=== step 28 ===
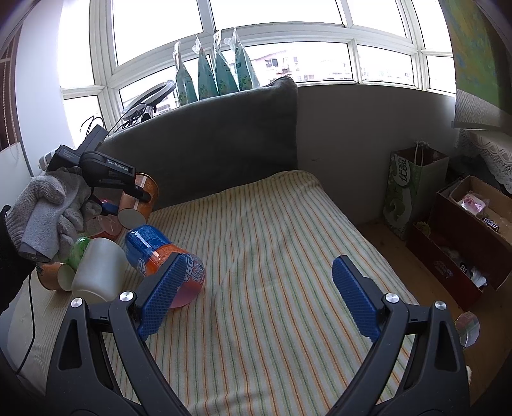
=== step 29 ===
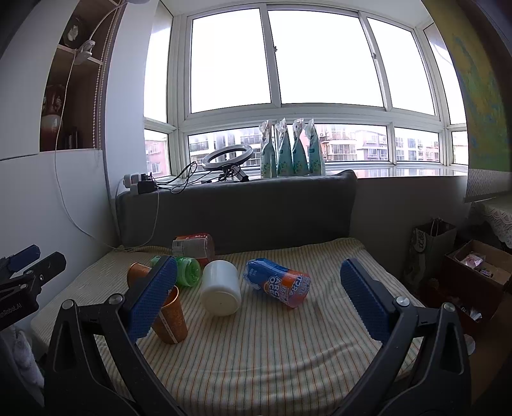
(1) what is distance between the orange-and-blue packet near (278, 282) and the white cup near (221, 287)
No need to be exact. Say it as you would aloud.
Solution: ninety-seven millimetres
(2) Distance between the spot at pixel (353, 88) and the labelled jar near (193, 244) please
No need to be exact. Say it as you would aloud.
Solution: one thousand five hundred thirty-six millimetres
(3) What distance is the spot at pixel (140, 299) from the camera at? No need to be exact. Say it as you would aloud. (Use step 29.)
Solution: sixty-seven millimetres
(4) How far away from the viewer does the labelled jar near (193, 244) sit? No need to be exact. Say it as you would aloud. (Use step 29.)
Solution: four hundred sixty-eight millimetres
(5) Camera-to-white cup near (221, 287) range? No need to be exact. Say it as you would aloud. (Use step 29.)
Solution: two hundred ninety-five millimetres
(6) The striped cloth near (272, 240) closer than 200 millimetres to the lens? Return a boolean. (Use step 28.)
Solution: false
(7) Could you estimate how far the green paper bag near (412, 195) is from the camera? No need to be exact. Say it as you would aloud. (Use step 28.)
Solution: four hundred eight millimetres
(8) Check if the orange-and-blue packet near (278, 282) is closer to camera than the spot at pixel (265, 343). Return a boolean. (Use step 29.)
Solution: false
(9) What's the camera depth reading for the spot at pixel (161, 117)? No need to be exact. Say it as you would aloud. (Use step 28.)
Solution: three hundred fifty-eight millimetres
